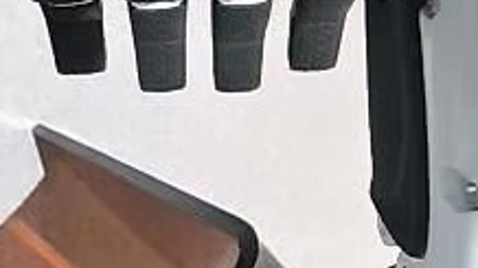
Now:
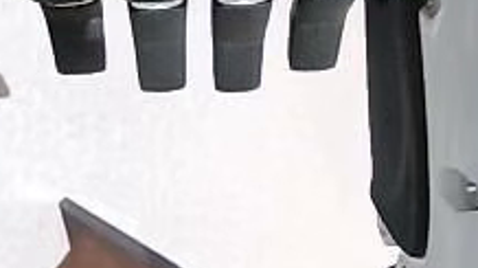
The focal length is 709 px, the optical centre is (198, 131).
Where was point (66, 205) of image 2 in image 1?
[40, 131]
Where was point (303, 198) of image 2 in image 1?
[276, 127]
